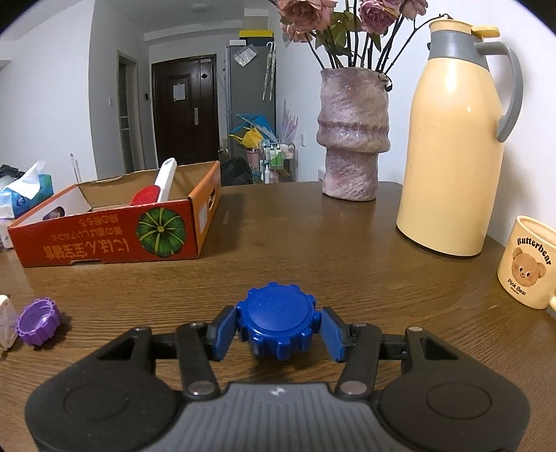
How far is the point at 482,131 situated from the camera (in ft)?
0.649

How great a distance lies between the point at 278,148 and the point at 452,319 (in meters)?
1.773

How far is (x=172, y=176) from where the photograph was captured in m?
0.394

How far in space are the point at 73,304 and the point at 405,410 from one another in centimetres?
28.9

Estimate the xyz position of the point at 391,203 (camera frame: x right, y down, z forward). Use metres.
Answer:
(0.209, -0.088, 0.445)

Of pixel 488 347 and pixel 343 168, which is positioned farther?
pixel 343 168

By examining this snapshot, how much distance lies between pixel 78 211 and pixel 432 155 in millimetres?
606

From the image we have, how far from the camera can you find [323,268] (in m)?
0.264

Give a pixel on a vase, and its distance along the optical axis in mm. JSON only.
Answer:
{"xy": [351, 136], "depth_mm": 381}

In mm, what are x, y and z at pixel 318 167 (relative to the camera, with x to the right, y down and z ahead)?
(231, -482, 1440)

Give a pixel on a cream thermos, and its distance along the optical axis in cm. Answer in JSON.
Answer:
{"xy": [455, 146], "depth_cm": 22.4}

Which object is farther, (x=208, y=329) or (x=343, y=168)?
(x=343, y=168)

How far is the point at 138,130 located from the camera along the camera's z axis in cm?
317.1

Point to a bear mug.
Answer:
[530, 266]

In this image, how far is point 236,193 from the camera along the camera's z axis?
1.609 feet

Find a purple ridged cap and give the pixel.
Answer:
(38, 321)

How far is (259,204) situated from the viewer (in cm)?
43.2

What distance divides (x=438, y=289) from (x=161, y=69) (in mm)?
4927

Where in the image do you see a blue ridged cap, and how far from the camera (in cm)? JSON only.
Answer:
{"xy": [278, 318], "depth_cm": 13.4}

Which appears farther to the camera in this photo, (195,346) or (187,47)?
(187,47)

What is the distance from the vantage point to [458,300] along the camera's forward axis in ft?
0.679

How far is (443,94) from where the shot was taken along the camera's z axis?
0.693 feet
